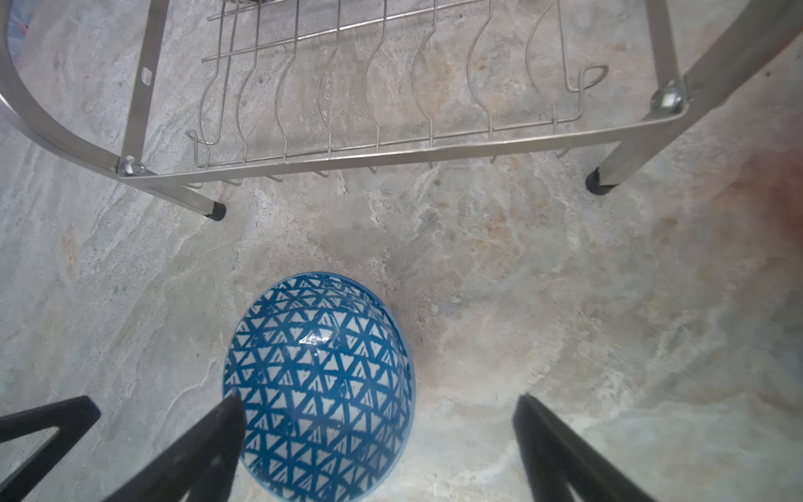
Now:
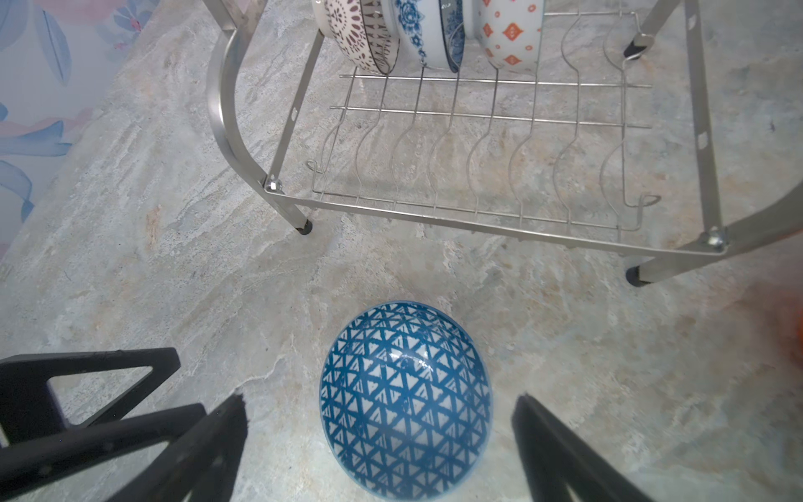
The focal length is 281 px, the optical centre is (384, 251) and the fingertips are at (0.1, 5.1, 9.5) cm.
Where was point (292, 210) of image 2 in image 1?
[189, 194]
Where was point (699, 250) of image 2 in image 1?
[653, 119]
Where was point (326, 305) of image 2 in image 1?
[251, 294]
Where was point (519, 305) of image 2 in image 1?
[461, 248]
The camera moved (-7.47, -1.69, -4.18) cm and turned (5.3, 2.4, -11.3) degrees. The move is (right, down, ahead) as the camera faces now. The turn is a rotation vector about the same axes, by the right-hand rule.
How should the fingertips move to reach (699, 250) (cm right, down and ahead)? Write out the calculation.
In image 1: (653, 119)
Lens distortion: small
Corrected for the turn = (653, 119) rotated by (-5.3, -2.4, 11.3) degrees = (641, 203)
Disparity in x = 641 - 699 = -58 px
Pixels from centre = 641 - 384 = 257 px
Depth = (focal length * move right - pixels from centre * move ahead) / disparity = (281 * (-7.47) - 257 * (-4.18)) / (-58) = (-2099.07 - (-1074.26)) / (-58) = -1024.81 / (-58) = 17.7 cm
Right of the camera: about 20.0 cm
Down from the camera: about 0.0 cm
Offset = (right, down, depth) - fingertips = (20.0, 0.0, 17.7) - (0.1, 5.1, 9.5) = (19.9, -5.1, 8.2) cm
Between the fingers? no
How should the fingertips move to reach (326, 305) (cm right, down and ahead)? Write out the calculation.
In image 1: (251, 294)
Lens distortion: small
Corrected for the turn = (251, 294) rotated by (-5.3, -2.4, 11.3) degrees = (226, 293)
Disparity in x = 226 - 326 = -100 px
Pixels from centre = 226 - 384 = -158 px
Depth = (focal length * move right - pixels from centre * move ahead) / disparity = (281 * (-7.47) - (-158) * (-4.18)) / (-100) = (-2099.07 - 660.44) / (-100) = -2759.51 / (-100) = 27.6 cm
Right of the camera: about -5.6 cm
Down from the camera: about 4.9 cm
Offset = (right, down, depth) - fingertips = (-5.6, 4.9, 27.6) - (0.1, 5.1, 9.5) = (-5.7, -0.2, 18.1) cm
Between the fingers? no
